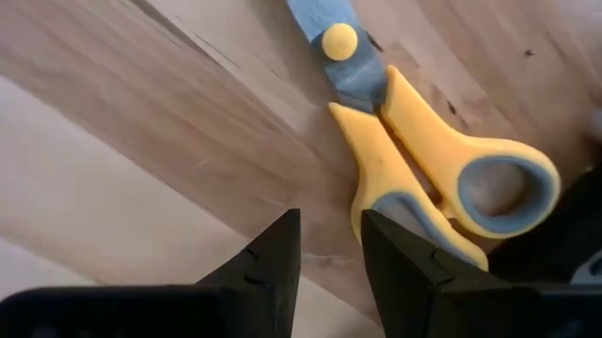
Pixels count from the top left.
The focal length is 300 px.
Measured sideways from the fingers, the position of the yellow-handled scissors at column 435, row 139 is 3 cm to the right.
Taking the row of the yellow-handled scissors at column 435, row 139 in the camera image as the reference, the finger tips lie below it.
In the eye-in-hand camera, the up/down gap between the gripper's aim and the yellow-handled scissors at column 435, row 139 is 3 cm up.
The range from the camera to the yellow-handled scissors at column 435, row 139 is 11 cm.
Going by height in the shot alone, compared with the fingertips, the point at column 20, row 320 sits lower.
